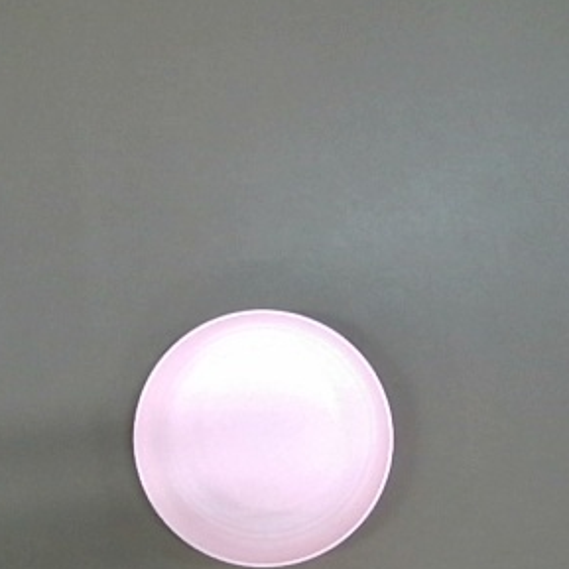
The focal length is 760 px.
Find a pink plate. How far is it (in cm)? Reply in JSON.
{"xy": [264, 428], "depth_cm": 59.7}
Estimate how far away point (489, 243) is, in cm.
59.5
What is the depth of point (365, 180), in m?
0.593
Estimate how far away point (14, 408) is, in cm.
60.4
